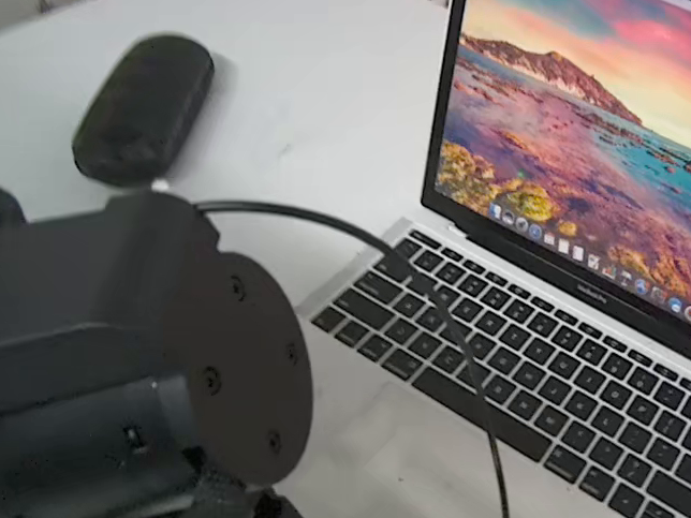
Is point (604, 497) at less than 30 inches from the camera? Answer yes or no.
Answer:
Yes.
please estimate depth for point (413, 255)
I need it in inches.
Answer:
20.5 inches.
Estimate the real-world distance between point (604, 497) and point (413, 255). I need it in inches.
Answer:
8.3 inches.
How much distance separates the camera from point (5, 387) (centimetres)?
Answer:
18.4 centimetres.
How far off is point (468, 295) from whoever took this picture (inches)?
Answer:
19.3 inches.
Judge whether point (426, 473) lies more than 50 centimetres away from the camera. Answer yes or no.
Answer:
No.
